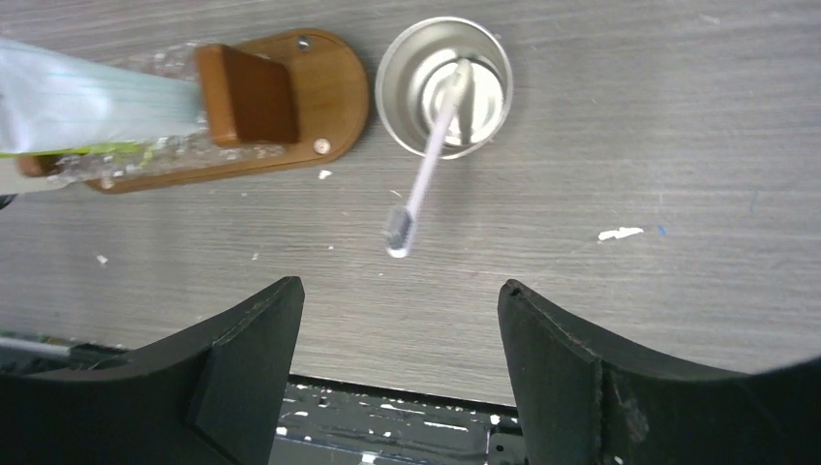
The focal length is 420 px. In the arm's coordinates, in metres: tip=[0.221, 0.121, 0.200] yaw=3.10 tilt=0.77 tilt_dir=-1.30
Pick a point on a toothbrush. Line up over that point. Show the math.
Toothbrush: pixel (403, 220)
Going straight down, the gripper lands at: (469, 224)
Gap right in the image ≈ -0.011 m
Gap up in the image ≈ 0.020 m
Image right, in the arm's axes = (cos(yaw), sin(yaw)) = (cos(3.10), sin(3.10)) = (-0.999, 0.042)
Image up, in the arm's axes = (-sin(yaw), cos(yaw)) = (-0.042, -0.999)
Move = gap right * image right + gap up * image up = -0.011 * (-0.999, 0.042) + 0.020 * (-0.042, -0.999) = (0.010, -0.020) m
New position = tip + move = (0.221, 0.121) + (0.010, -0.020) = (0.231, 0.101) m
Distance to move = sqrt(0.010^2 + (-0.020)^2) = 0.022 m
Already lined up (within 0.02 m)? 0.022 >= 0.02, so no
